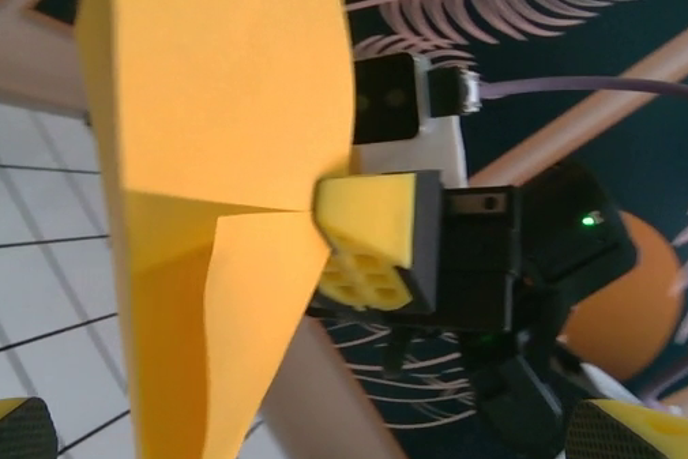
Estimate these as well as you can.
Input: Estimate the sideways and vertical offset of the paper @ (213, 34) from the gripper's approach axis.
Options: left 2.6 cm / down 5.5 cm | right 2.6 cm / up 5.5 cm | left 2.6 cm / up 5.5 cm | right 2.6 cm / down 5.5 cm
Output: left 2.6 cm / up 5.5 cm
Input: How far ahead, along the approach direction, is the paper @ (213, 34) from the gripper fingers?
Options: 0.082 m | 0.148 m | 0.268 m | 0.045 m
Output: 0.082 m
